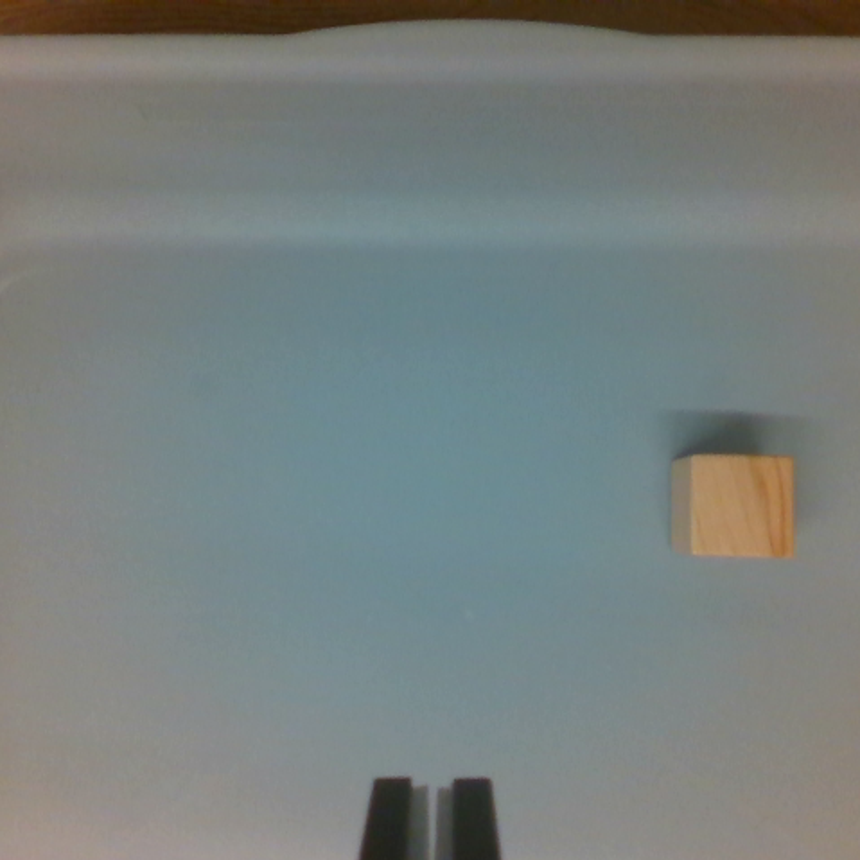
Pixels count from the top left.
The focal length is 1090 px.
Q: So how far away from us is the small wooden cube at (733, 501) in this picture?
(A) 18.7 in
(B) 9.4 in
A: (A) 18.7 in
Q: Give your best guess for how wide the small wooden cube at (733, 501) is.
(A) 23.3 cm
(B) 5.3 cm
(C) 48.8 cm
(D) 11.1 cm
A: (B) 5.3 cm
